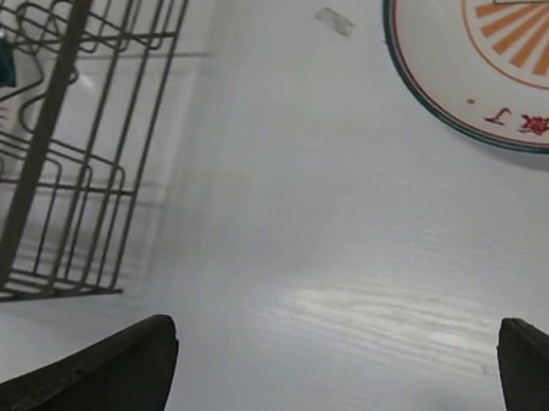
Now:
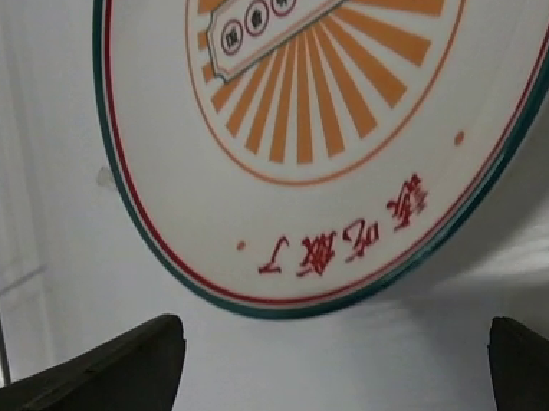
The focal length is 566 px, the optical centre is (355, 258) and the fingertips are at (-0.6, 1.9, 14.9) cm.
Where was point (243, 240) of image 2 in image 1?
[473, 99]
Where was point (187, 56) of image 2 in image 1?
out of view
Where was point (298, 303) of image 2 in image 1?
[519, 143]
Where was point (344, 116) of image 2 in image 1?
out of view
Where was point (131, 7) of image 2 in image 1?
out of view
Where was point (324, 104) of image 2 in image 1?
out of view
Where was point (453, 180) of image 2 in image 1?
out of view
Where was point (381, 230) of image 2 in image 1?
out of view
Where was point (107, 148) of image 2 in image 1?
[383, 4]
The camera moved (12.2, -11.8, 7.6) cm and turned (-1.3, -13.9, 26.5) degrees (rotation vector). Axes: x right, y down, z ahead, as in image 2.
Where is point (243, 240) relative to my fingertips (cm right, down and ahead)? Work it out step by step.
Same point in image 1: (473, 99)
Lens distortion: small
Without the rotation = (473, 99) rotated by (1.3, 13.9, -26.5) degrees = (527, 3)
Parallax in x = 527 − 243 = 284 px
Pixels from centre = 527 − 355 = 172 px
Depth = (focal length × move right − pixels from centre × move ahead) / parallax = (566 × 12.2 − 172 × 7.6) / 284 = (6905.2 − 1307.2) / 284 = 5598 / 284 = 19.7 cm
Right of the camera = (x − centre x) × depth / focal length = (243 − 355) × 19.7 / 566 = -3.9 cm
Down from the camera = (y − centre y) × depth / focal length = (240 − 258) × 19.7 / 566 = -0.6 cm
Offset = (right, down, depth) − fingertips = (-3.9, -0.6, 19.7) − (-0.6, 1.9, 14.9) = (-3.3, -2.5, 4.8) cm
Between the fingers? no
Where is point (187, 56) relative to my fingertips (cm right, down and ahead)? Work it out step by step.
Same point in image 1: out of view, so can't triangulate
Estimated depth ≈ 22.6 cm
Right of the camera = (x − centre x) × depth / focal length = (187 − 355) × 22.6 / 566 = -6.7 cm
Down from the camera = (y − centre y) × depth / focal length = (56 − 258) × 22.6 / 566 = -8.1 cm
Offset = (right, down, depth) − fingertips = (-6.7, -8.1, 22.6) − (-0.6, 1.9, 14.9) = (-6.1, -10.0, 7.7) cm
Between the fingers? no
